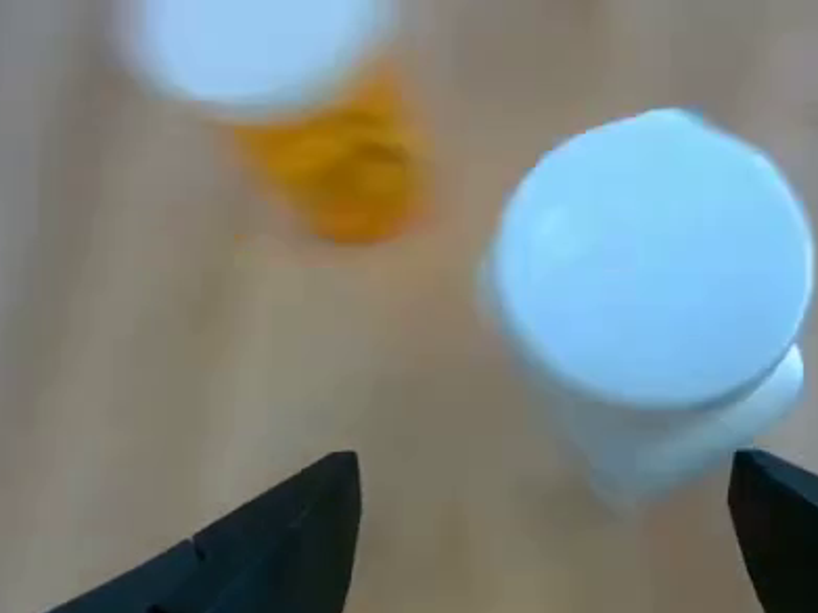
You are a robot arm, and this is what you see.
**Question:** If a flash went off at the camera, which object would its light reach last, the white cap at (657, 273) or the orange bottle at (319, 128)?
a: the white cap
b: the orange bottle
**Answer:** b

**Question:** Which direction should a lid resting on the white cap at (657, 273) be shifted in the image to cover the orange bottle at (319, 128) instead, right or left?
a: left
b: right
**Answer:** a

**Question:** After a quarter turn counterclockwise, is the orange bottle at (319, 128) below or above the white cap at (657, 273)?
a: above
b: below
**Answer:** b

**Question:** If a loop walks image rows from top to bottom, which of the white cap at (657, 273) or the orange bottle at (319, 128) does it hit first?
a: the orange bottle
b: the white cap
**Answer:** a

**Question:** In a NumPy image array indexed as img[row, col] with row 0 at the top, is the row index of the orange bottle at (319, 128) larger than that of the white cap at (657, 273)?
a: yes
b: no
**Answer:** b

